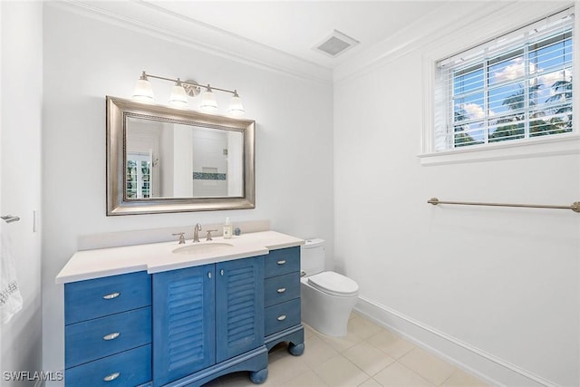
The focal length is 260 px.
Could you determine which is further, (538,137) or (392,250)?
(392,250)

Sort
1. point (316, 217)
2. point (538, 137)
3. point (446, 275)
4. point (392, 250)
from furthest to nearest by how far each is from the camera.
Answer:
point (316, 217) → point (392, 250) → point (446, 275) → point (538, 137)

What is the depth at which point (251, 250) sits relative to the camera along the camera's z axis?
170 centimetres

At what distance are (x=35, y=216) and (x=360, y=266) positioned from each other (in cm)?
251

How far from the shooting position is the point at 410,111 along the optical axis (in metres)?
2.15

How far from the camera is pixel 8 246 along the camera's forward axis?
35.9 inches

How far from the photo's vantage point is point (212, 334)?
1565 mm

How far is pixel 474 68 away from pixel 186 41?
2172 millimetres

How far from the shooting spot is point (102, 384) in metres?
1.31

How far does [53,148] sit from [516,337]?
10.2ft

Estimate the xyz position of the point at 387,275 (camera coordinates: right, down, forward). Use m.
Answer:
(0.88, 0.74, 2.37)

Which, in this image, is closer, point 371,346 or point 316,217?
point 371,346

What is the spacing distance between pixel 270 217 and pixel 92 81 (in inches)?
66.0

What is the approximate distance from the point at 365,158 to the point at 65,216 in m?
2.41

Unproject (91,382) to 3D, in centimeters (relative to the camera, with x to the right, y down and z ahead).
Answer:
(-98, 92, 128)

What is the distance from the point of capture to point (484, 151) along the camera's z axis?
5.62ft

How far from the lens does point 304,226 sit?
2.73 m

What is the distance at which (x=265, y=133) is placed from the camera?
8.09ft

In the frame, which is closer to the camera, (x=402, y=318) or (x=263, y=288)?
(x=263, y=288)

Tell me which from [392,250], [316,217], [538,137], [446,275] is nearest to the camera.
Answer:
[538,137]

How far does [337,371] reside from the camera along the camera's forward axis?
71.9 inches

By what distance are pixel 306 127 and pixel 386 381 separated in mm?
2236

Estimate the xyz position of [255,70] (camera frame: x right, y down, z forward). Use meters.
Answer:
(-0.32, -1.14, 2.41)
